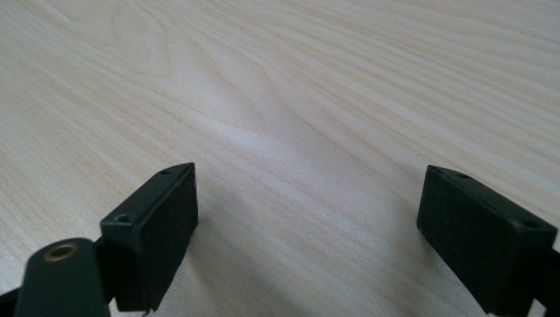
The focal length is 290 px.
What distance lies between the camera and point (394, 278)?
0.314 ft

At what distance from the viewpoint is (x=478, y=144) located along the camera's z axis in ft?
0.395

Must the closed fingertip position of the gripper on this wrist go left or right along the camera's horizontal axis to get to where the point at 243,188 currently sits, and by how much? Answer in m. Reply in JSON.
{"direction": "left", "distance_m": 0.023}

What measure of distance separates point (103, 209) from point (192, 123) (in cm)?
4.8

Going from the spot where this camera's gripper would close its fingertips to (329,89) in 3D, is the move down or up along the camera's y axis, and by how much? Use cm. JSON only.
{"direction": "up", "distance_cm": 3.9}

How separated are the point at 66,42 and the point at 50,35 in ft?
0.040

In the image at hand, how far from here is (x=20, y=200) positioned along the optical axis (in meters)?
0.108

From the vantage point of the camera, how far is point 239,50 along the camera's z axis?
14.6cm

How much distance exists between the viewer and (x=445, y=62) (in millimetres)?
143

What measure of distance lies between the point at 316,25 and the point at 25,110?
14.6 centimetres

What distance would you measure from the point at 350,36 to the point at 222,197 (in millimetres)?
109

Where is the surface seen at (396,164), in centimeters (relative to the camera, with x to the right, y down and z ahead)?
(4.8, 0.3, 11.6)

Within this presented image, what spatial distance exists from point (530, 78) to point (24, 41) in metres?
0.256

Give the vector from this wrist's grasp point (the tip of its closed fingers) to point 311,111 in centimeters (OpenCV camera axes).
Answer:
(0.5, -2.7, 1.6)

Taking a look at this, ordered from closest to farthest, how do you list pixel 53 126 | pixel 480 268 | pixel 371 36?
pixel 480 268 < pixel 53 126 < pixel 371 36

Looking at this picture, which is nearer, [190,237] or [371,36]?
[190,237]

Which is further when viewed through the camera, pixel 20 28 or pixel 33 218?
pixel 20 28

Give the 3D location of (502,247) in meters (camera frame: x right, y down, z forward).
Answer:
(0.048, 0.019, 0.061)

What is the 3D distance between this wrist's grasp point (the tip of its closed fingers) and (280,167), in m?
0.009

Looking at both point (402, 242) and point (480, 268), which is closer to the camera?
point (480, 268)

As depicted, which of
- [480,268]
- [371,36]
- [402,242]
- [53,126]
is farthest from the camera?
[371,36]

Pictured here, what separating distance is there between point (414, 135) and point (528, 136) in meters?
0.049

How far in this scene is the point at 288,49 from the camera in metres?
0.147

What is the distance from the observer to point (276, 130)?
0.124m

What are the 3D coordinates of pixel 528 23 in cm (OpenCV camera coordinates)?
(13.7, -7.4, 15.7)

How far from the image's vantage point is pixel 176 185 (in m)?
0.075

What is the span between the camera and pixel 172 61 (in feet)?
0.467
